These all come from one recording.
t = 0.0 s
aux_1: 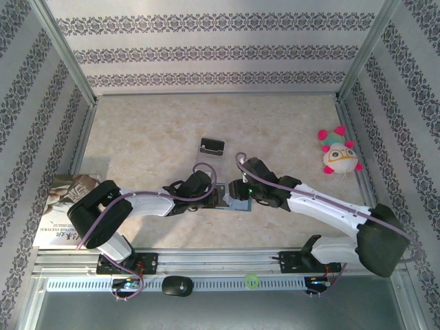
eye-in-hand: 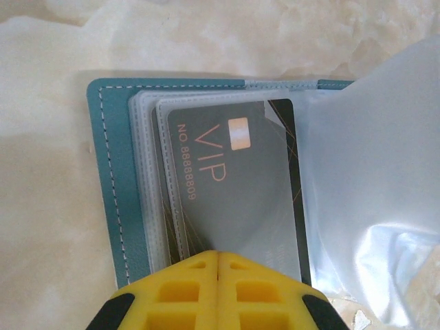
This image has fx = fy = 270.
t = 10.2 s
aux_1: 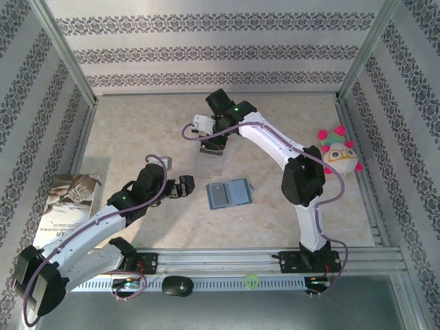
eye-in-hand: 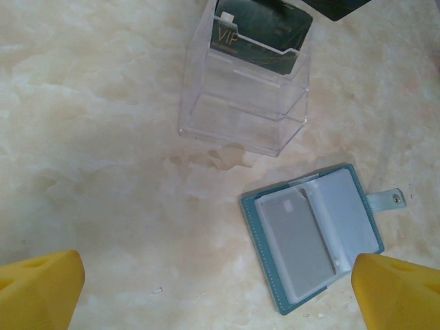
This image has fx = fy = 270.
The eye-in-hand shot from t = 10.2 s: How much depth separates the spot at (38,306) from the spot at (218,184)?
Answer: 16.8 centimetres.
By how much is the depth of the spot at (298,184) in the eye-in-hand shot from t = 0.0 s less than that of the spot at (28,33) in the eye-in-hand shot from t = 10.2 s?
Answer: 9.6 centimetres.
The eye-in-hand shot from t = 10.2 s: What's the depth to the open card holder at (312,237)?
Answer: 25.3 centimetres.
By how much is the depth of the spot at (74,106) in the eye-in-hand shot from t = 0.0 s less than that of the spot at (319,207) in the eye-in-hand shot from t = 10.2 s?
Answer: 18.4 centimetres.
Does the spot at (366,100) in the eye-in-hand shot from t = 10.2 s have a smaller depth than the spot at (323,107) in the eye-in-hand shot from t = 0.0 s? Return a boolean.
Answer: False
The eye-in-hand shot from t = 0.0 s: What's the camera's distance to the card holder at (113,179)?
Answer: 8.8 centimetres.
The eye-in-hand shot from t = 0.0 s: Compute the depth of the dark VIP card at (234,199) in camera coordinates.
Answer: 9.9 centimetres.
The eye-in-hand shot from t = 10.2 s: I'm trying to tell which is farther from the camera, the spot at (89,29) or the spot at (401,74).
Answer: The spot at (401,74).
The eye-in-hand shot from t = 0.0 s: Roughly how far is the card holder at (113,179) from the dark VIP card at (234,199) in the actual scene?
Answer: 4.2 centimetres.
